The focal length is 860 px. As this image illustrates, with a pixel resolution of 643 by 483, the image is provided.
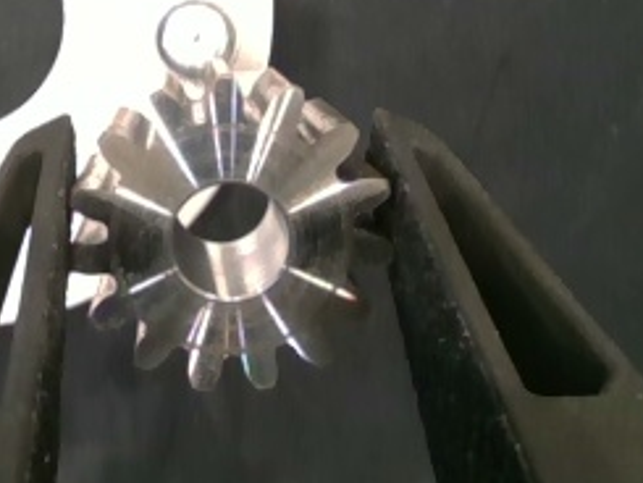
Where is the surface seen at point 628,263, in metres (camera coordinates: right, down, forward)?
(0.065, 0.004, 0.204)

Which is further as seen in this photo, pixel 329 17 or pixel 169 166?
pixel 329 17

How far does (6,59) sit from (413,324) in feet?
0.380

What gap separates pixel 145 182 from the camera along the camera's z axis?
4.14 inches

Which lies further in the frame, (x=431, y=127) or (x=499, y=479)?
(x=431, y=127)

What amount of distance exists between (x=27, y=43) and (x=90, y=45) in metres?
0.016

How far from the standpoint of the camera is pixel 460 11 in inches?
7.40

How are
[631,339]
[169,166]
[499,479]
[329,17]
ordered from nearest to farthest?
[499,479]
[169,166]
[329,17]
[631,339]

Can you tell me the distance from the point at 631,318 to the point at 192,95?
13.4 centimetres

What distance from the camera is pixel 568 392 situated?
0.300 feet

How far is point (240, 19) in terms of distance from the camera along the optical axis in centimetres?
17.5

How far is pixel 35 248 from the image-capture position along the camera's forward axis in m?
0.090

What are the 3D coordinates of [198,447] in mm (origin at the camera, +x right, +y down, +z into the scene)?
(-30, 48, 202)

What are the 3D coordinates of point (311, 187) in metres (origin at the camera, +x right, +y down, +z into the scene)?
(-0.002, -0.007, 0.108)

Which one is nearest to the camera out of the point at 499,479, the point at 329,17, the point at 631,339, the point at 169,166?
the point at 499,479

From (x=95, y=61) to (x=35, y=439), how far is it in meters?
0.117

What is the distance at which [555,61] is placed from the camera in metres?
0.193

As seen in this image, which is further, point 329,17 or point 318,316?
point 329,17

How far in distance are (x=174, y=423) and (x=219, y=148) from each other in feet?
0.363

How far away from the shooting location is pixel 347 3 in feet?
0.605

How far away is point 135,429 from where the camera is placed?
19.9cm

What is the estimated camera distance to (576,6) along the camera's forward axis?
19.1 cm
